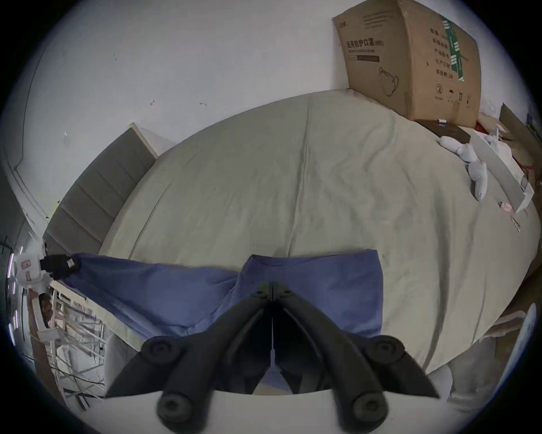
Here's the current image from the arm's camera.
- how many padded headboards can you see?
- just one
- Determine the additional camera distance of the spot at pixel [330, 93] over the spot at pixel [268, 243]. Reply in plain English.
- Relative to the spot at pixel [268, 243], the spot at pixel [330, 93] is further back by 17.0 inches.
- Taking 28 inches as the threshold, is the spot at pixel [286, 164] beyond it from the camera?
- no
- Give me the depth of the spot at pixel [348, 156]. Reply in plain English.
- Along the camera's viewing axis, the spot at pixel [348, 156] is 12.2 inches out.
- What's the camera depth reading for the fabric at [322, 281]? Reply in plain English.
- The range from the camera to the fabric at [322, 281] is 6.2 inches.
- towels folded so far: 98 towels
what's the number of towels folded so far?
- 98 towels have been folded so far.
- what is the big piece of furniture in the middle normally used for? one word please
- sleeping
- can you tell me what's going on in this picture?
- a wide-angle view from a gripper shows a dark blue cloth lying on a beige-covered surface, with a carton near the wall and some clutter around the edges.
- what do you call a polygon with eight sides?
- a polygon with eight sides is called an octagon.
